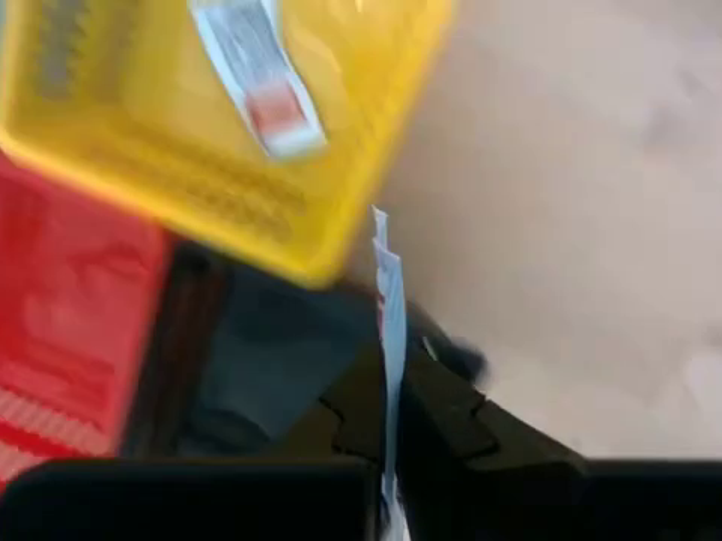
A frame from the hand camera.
Query: How far does the camera sit from the yellow tray near <218, 136> (inches)?
Result: 7
Query: How far does the camera sit from the spot at <560, 146> (inches)?
Result: 7
Query: How far does the camera sit from the spot at <518, 341> (inches)?
Result: 8
